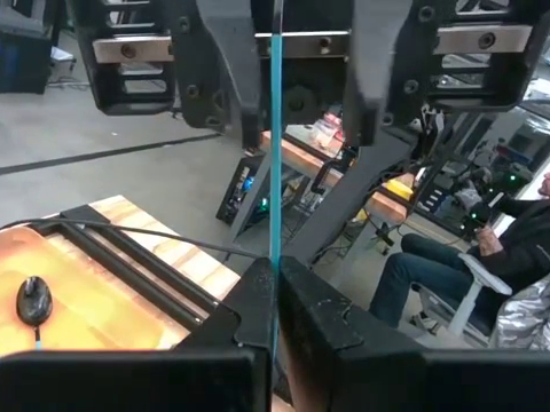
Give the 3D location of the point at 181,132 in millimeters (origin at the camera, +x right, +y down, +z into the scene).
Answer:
(-1025, -807, 3992)

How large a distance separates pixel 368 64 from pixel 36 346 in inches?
19.01

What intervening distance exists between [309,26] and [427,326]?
2327mm

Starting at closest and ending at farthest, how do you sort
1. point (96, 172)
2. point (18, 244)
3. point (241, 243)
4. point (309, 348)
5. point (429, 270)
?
1. point (309, 348)
2. point (18, 244)
3. point (429, 270)
4. point (241, 243)
5. point (96, 172)

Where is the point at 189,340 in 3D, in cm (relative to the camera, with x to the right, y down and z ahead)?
(-1.4, 2.2, 5.9)

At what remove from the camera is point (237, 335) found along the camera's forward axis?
0.202 feet

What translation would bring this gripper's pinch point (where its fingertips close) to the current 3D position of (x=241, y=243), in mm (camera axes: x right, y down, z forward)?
(-204, 200, 2074)

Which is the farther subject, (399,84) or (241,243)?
(241,243)

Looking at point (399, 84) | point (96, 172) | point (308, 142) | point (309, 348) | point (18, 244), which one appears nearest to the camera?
point (309, 348)

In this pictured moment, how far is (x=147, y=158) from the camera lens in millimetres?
3044

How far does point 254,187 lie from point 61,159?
1.49m

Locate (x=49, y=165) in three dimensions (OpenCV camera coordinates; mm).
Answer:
(-1490, -270, 2329)

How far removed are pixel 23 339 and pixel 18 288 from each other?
69 mm

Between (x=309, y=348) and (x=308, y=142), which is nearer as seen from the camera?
(x=309, y=348)

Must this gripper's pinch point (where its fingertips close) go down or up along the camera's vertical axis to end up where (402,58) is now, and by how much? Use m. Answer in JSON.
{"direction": "up", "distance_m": 0.076}

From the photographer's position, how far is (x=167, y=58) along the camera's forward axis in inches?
6.05

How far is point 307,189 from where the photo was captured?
9.989 feet

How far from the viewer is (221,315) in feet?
0.23

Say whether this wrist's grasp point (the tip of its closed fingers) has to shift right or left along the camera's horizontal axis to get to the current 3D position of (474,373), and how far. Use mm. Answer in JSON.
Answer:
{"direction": "right", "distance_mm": 18}

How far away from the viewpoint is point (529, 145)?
360.2cm

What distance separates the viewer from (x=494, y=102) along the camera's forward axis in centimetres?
16.6

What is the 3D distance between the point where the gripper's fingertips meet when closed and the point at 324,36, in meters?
0.10

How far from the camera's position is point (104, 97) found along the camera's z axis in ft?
0.55

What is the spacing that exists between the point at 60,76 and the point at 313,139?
314.7 cm

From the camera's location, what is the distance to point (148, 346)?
1.480 feet

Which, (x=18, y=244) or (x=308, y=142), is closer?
(x=18, y=244)

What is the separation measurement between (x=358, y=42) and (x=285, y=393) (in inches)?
19.83
